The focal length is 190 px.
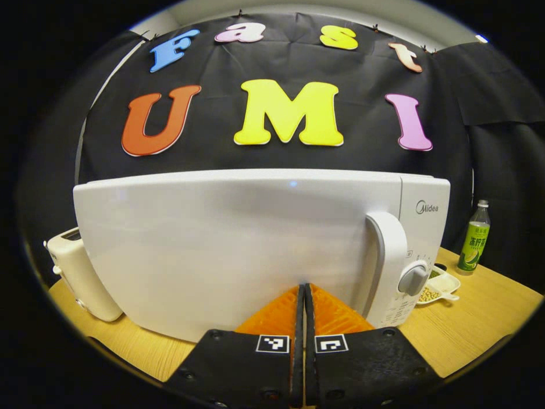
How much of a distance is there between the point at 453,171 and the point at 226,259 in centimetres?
83.8

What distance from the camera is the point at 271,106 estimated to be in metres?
0.523

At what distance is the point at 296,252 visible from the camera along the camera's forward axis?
12.9cm

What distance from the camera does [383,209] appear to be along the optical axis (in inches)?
4.78

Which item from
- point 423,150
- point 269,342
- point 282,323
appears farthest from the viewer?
point 423,150

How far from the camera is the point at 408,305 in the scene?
145 mm

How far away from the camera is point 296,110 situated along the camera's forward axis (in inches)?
20.58

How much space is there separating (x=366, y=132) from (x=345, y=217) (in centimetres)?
53.1

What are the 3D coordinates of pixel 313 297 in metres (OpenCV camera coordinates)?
(0.027, 0.076, 0.116)

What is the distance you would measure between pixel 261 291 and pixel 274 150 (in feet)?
1.561

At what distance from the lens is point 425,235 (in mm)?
125

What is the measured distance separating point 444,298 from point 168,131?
2.869ft

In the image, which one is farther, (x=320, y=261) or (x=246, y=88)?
(x=246, y=88)

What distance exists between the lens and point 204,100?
0.506 m

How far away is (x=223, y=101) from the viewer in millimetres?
513

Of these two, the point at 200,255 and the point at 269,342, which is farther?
the point at 200,255

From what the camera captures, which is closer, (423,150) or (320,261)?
(320,261)

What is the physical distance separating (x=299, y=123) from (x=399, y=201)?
0.497 meters

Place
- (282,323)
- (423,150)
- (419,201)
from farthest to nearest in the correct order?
(423,150)
(419,201)
(282,323)

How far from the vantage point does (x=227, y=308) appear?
141mm

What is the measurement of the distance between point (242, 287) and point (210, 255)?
0.040 metres

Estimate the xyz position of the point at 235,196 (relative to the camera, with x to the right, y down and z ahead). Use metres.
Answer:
(-0.025, -0.006, 0.121)

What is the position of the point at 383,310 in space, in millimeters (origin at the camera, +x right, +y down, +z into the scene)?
(90, 105, 113)
